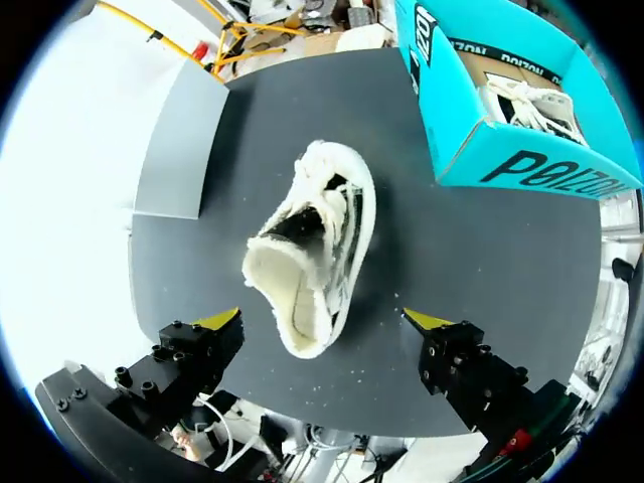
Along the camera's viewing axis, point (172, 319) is 15 inches out.
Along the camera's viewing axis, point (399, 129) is 10 inches out.
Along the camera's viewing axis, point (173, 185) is 11 inches out.
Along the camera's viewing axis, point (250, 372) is 12 inches out.
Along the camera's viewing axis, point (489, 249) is 8 inches out.
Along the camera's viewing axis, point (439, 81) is 5 inches out.
